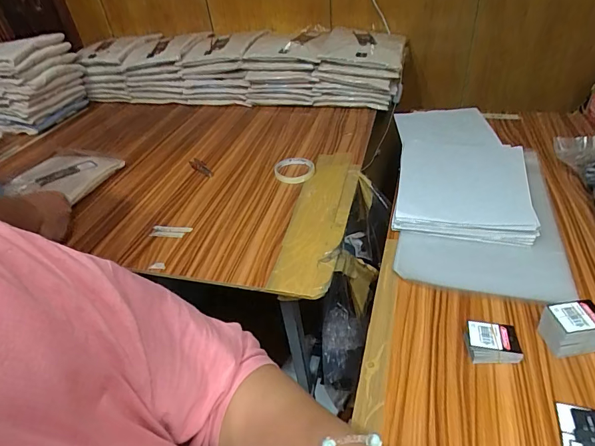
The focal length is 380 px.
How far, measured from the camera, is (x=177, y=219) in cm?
71.6

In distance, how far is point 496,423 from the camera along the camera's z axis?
1.263ft

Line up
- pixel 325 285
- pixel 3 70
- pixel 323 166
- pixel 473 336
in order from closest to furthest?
pixel 473 336
pixel 325 285
pixel 323 166
pixel 3 70

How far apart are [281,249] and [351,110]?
58.3 cm

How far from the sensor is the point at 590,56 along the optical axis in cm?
110.1

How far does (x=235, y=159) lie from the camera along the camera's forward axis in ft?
2.952

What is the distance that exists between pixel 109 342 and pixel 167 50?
1073mm

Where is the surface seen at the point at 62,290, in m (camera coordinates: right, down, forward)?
(-0.130, 0.038, 0.211)

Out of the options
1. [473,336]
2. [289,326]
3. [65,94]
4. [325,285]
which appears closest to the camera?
[473,336]

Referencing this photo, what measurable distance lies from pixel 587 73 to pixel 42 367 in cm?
146.5

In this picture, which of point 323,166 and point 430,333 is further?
point 323,166

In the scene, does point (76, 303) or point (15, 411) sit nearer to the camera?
point (15, 411)

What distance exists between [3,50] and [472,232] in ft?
3.950

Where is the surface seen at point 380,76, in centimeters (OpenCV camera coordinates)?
(21.2, -37.4, 97.4)

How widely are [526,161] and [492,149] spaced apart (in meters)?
0.066

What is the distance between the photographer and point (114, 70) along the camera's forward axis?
121.0 centimetres

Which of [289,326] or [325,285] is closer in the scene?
[325,285]

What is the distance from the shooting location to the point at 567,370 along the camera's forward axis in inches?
16.66

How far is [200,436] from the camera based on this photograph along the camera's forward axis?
0.932 ft

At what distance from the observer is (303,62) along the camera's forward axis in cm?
100.1

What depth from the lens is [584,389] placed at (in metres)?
0.404

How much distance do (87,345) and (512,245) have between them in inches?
22.64

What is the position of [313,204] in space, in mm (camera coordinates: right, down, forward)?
(31, -36, 724)
